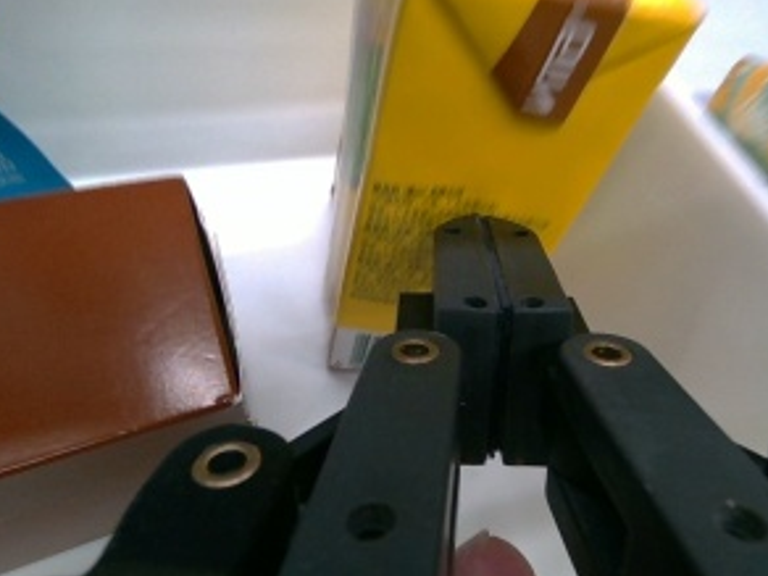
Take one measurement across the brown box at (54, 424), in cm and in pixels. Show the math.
Real span ~ 6.6 cm
Edges: (25, 201), (71, 545)
Span in pixels = sqrt((71 - 25)**2 + (545 - 201)**2) = 347 px
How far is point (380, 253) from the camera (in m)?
0.105
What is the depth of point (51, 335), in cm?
8.7
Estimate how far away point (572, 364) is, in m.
0.070
